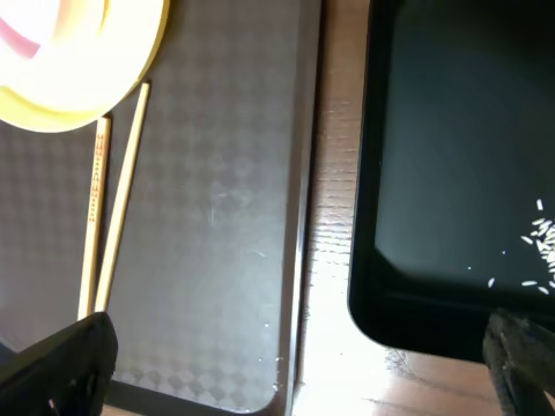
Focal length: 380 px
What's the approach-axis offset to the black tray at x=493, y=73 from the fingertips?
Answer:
~12.5 centimeters
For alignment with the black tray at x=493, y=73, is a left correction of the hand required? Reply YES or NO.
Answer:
NO
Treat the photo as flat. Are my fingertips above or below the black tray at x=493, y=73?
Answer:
below
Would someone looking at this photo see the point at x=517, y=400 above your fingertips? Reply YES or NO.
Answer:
NO
